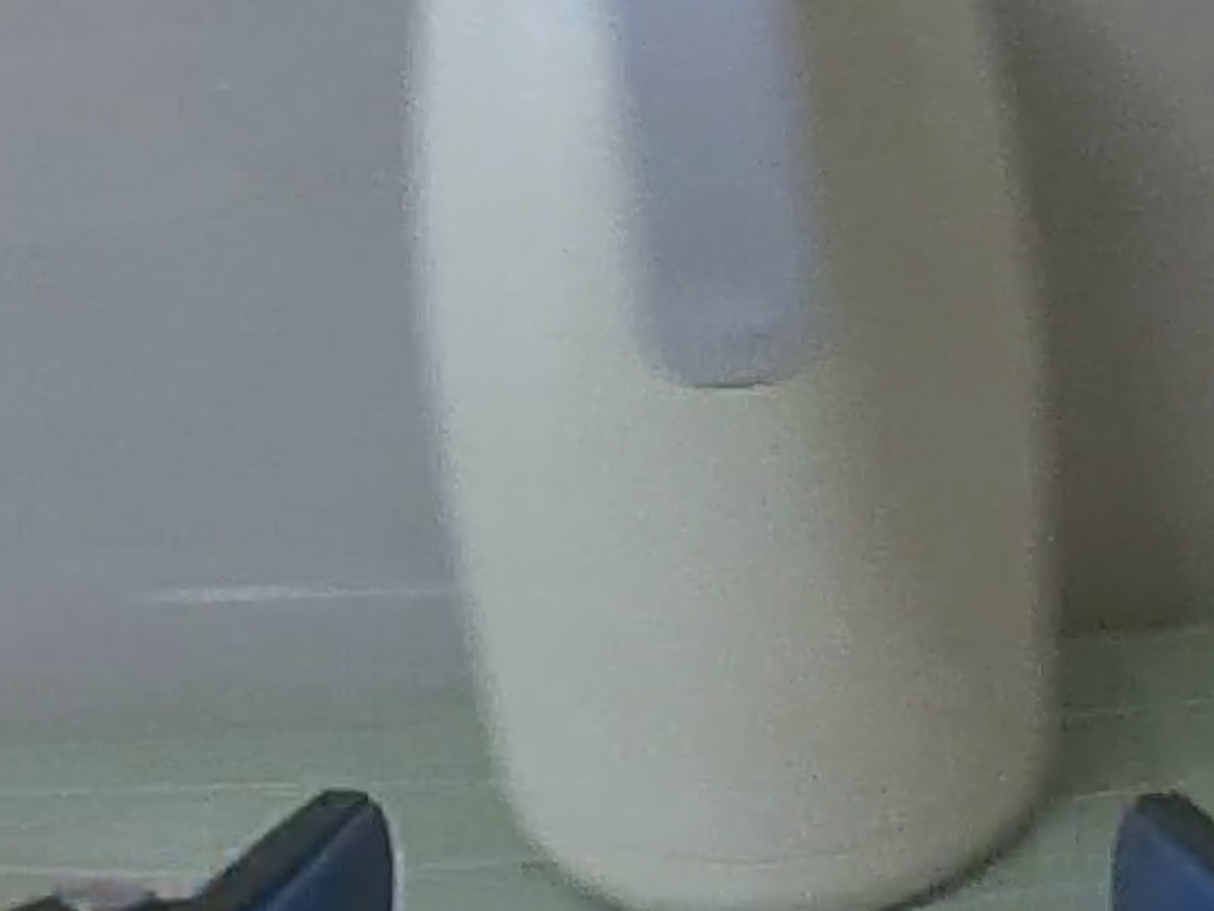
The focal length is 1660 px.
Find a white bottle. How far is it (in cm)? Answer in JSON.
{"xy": [714, 162], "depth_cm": 24.1}
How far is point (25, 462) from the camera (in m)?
0.447
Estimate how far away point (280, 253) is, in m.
0.427
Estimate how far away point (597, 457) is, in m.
0.310
